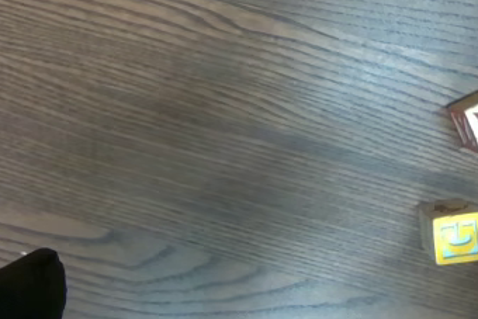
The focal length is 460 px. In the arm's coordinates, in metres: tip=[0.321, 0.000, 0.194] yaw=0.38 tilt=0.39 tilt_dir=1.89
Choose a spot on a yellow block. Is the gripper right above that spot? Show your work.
Yellow block: at (457, 228)
Going straight down, the gripper lands at: (285, 147)
Offset right in the picture ~ 0.101 m
Offset up in the picture ~ -0.044 m
Picture right, in the arm's axes = (cos(yaw), sin(yaw)) = (cos(0.38), sin(0.38)) = (0.929, 0.371)
Picture up, in the arm's axes = (-sin(yaw), cos(yaw)) = (-0.371, 0.929)
Move = offset right * picture right + offset up * picture up = 0.101 * (0.929, 0.371) + (-0.044) * (-0.371, 0.929) = (0.110, -0.003) m
Target = tip + move = (0.321, 0.000) + (0.110, -0.003) = (0.431, -0.003) m
Length of the move = sqrt(0.110**2 + (-0.003)**2) = 0.110 m
Lined up (within 0.02 m)? 0.110 >= 0.02, so no
